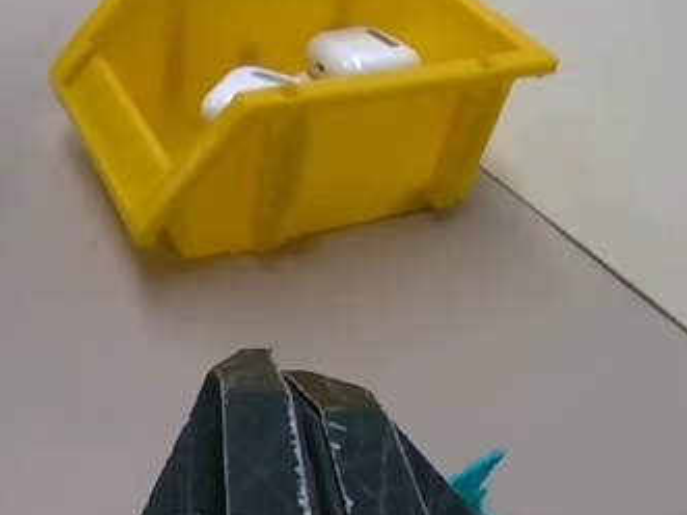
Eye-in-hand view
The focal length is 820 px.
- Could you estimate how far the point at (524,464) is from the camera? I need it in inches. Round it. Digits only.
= 11
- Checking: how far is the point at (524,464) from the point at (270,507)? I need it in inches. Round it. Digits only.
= 9
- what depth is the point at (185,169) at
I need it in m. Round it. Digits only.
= 0.27
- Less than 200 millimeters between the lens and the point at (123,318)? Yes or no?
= No.
